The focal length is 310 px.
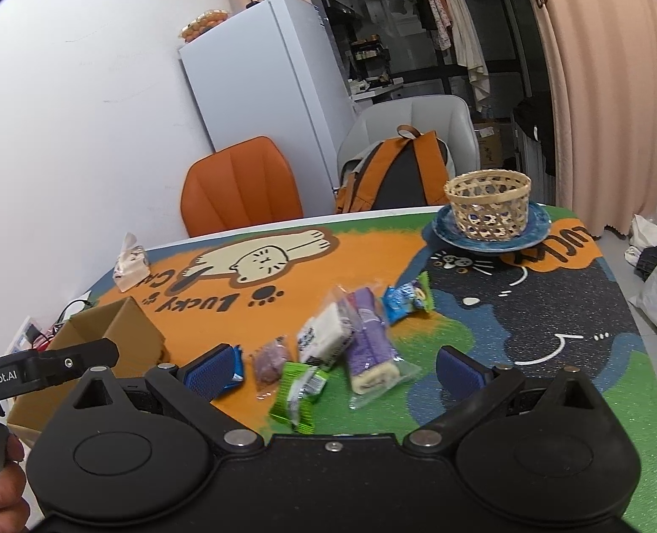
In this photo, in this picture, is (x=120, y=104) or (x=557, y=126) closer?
(x=120, y=104)

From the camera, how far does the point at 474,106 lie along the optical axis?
7.688 ft

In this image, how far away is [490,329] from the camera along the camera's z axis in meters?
0.265

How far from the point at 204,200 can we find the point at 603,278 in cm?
123.7

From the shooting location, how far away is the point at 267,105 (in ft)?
3.561

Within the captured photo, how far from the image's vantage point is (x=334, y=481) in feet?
0.149

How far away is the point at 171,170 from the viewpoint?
1.095 metres

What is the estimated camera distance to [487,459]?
4.5 centimetres

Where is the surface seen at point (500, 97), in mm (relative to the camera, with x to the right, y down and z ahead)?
(1641, -1642, 2392)

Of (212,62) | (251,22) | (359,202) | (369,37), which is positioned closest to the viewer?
(359,202)

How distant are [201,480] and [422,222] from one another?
1.570 feet

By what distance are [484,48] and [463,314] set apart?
3088mm

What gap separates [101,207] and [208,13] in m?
0.869

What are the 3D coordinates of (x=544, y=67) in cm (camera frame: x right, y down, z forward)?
(167.5, -156.7, 165.3)

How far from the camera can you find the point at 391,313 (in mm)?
308

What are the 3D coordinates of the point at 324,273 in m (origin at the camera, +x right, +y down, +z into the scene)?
(-0.006, 0.010, 0.437)

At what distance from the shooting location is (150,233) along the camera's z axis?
1.015 metres

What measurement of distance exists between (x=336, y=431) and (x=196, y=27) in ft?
4.687

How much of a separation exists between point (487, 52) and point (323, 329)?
3.169 meters

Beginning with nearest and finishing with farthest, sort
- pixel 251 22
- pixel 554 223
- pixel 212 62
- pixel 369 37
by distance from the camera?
pixel 554 223 → pixel 251 22 → pixel 212 62 → pixel 369 37

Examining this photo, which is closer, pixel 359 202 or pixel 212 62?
pixel 359 202

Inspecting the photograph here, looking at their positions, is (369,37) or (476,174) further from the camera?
(369,37)

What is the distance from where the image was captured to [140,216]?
0.973m
